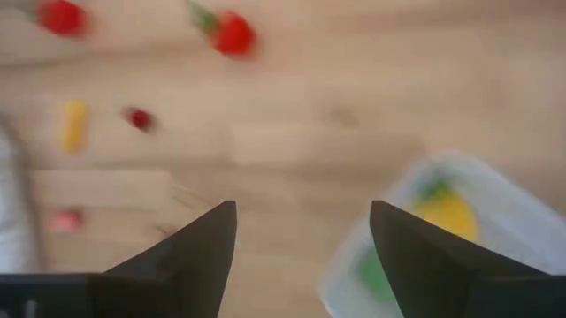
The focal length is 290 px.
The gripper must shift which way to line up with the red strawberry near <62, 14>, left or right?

Left.

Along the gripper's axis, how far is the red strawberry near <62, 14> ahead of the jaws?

About 244 millimeters.

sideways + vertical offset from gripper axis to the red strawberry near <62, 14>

Left: 246 millimeters and up: 96 millimeters.

